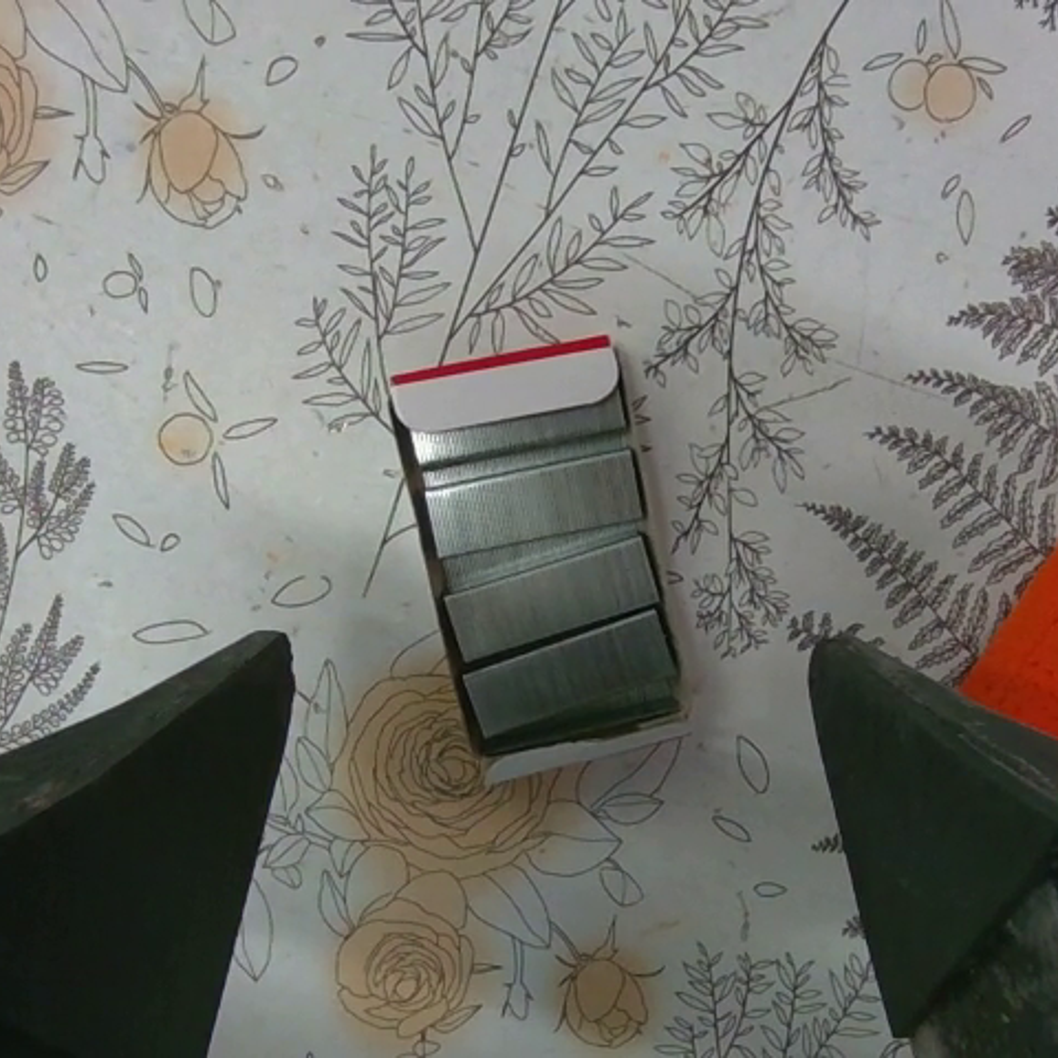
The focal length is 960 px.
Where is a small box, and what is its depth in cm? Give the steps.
Position in the image: (514, 439)
Opposite edges: (497, 356), (584, 759)
Size in the image = sqrt((584 - 497)^2 + (759 - 356)^2) = 412 px
Actual size ≈ 7.1 cm
Distance from the camera = focal length * actual size / size in the image = 960 * 7.1 / 412 = 16.5 cm
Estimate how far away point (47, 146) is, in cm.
15.9
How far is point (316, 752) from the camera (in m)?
0.18
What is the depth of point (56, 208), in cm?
16.1
